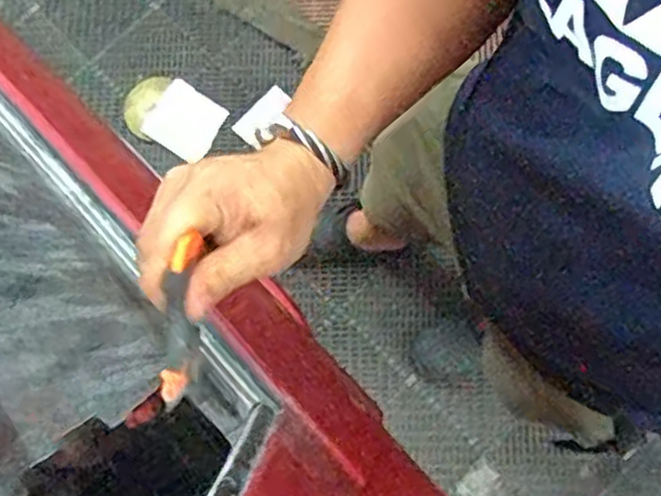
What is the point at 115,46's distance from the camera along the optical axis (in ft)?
5.652

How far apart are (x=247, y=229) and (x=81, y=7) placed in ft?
5.061

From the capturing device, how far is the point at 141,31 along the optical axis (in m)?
1.733

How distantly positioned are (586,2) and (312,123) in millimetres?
200

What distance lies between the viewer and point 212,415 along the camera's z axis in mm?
439

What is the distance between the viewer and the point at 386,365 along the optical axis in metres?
1.523

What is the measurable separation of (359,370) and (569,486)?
18.51 inches

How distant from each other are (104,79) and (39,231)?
1.348 meters

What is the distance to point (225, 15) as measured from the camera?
174.5cm

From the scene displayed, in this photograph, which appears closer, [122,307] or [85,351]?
[85,351]

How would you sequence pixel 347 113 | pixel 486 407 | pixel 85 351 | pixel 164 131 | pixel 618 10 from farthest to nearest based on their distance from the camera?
pixel 164 131 > pixel 486 407 > pixel 347 113 > pixel 85 351 > pixel 618 10

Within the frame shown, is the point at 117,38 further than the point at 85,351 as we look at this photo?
Yes

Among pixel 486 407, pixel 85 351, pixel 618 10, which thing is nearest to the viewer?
pixel 618 10

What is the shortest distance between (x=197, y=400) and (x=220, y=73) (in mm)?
1382

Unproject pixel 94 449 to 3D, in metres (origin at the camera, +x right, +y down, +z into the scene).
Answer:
(-0.101, 0.086, 0.317)

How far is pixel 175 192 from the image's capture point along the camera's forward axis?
405mm

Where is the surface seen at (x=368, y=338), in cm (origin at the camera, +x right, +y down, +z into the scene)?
(8.0, 19.1, 155.5)

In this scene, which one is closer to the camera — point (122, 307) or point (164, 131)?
point (122, 307)

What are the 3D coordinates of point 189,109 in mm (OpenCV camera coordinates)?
(-321, -316, 1685)

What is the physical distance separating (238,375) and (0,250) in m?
0.186

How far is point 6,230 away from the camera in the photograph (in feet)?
1.357

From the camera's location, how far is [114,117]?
5.431 ft

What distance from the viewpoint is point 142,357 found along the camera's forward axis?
419 millimetres
